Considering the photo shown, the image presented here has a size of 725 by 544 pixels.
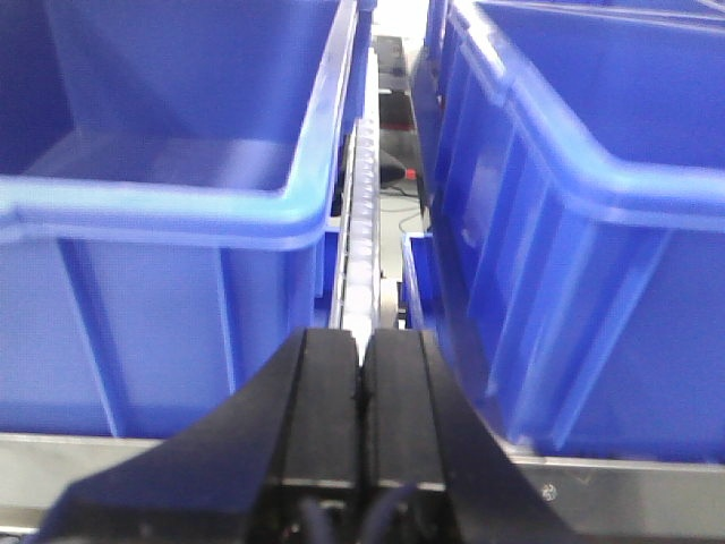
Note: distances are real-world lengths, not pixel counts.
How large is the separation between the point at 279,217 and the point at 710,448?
0.274 m

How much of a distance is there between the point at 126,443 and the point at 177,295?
0.115m

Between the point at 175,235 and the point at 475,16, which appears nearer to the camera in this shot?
the point at 175,235

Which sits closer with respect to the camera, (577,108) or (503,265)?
(503,265)

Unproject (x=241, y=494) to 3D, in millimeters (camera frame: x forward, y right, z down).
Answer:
(60, -12, 27)

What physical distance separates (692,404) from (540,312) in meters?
0.098

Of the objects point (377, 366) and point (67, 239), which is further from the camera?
point (67, 239)

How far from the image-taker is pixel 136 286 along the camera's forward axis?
249mm

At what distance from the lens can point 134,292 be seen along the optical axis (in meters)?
0.252

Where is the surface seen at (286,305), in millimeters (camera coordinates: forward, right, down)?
(256, -29, 27)

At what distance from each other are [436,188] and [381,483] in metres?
0.513

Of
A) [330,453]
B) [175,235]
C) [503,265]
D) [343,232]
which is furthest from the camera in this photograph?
[343,232]

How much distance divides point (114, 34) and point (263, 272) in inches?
18.83

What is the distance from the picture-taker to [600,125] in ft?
1.854

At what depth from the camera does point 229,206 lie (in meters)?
0.217

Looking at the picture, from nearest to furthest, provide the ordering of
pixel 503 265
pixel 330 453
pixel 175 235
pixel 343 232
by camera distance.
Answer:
pixel 330 453, pixel 175 235, pixel 503 265, pixel 343 232

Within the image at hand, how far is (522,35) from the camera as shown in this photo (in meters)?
0.528

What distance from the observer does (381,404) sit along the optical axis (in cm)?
8.8

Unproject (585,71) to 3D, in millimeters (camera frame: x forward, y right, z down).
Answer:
(540, 227, -168)

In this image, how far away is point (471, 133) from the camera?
0.430 m

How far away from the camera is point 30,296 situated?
0.823 ft

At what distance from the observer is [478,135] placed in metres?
0.400
